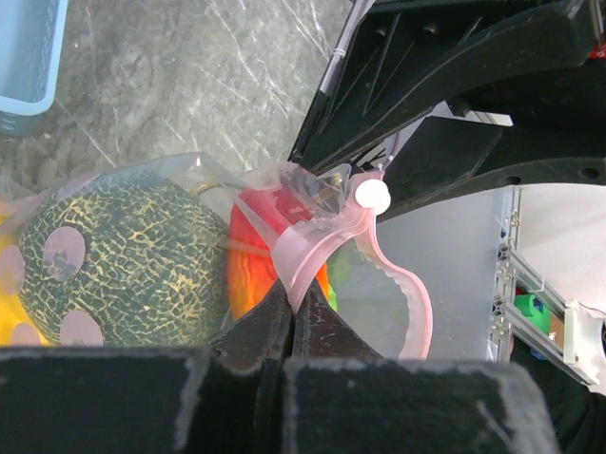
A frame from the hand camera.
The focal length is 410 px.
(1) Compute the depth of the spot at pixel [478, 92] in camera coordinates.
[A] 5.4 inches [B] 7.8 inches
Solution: B
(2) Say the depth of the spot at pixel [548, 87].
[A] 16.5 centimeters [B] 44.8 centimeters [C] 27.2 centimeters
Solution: A
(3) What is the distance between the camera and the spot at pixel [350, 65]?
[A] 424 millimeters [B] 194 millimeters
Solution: B
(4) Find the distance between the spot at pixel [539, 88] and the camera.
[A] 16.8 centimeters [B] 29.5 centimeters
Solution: A
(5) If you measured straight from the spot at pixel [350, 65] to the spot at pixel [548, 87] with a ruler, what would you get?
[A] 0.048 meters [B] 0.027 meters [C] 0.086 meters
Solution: C
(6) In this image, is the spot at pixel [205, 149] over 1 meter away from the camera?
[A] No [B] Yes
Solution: A
